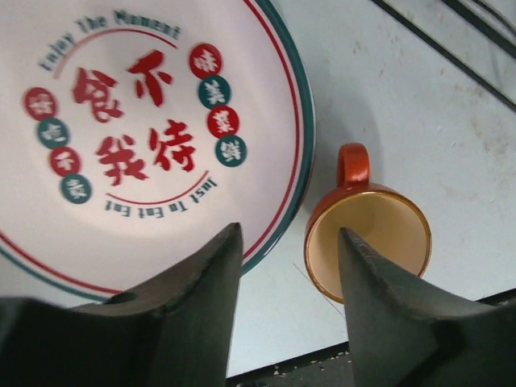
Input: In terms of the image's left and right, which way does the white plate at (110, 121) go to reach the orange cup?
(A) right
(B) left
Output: A
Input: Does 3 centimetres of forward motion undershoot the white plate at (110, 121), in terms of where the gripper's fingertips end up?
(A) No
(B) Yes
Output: B
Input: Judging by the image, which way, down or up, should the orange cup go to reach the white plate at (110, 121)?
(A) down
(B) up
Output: B
